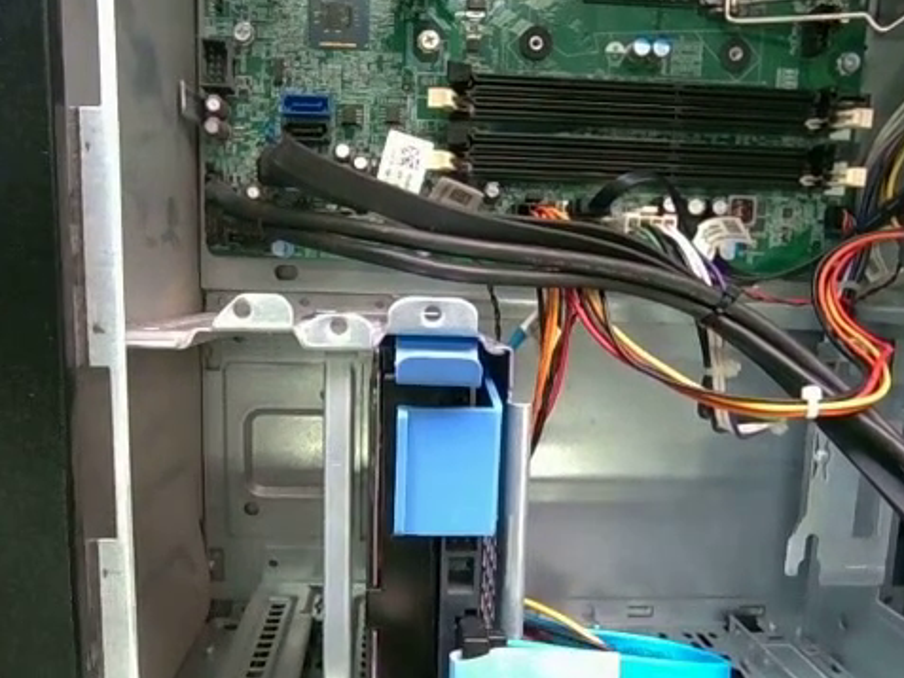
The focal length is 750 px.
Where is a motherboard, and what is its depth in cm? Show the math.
Pixel: (565, 63)
Edge pixels: (204, 20), (827, 119)
Size in pixels = sqrt((827 - 204)^2 + (119 - 20)^2) = 631 px
Physical size: about 22.9 cm
Depth = focal length * physical size / size in pixels = 750 * 22.9 / 631 = 27.2 cm
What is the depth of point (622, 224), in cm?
26.2
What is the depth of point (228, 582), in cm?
30.7
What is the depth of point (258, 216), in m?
0.23
